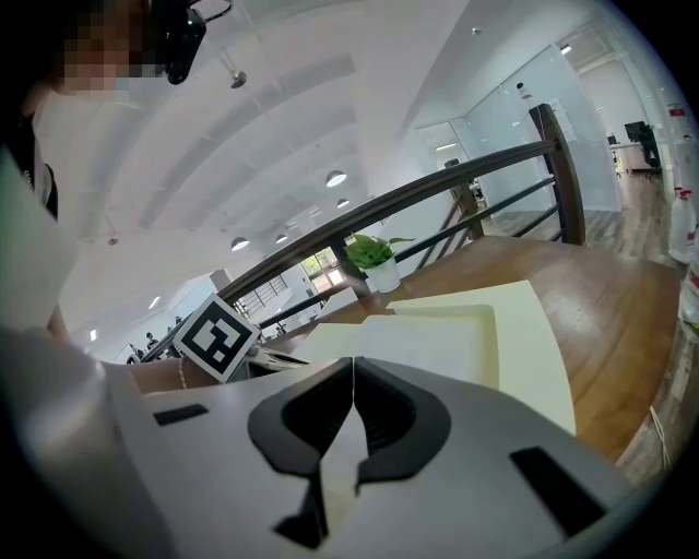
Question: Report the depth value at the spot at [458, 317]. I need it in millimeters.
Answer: The depth is 231 millimeters.

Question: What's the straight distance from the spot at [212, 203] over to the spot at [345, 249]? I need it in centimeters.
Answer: 492.6 centimeters or so.

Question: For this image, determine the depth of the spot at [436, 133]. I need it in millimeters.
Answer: About 2664 millimeters from the camera.

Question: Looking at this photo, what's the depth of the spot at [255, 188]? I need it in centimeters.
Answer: It's 374.3 centimeters away.

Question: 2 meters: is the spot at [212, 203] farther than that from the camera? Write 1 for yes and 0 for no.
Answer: 1

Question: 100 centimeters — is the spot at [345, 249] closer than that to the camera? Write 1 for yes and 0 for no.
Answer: 1

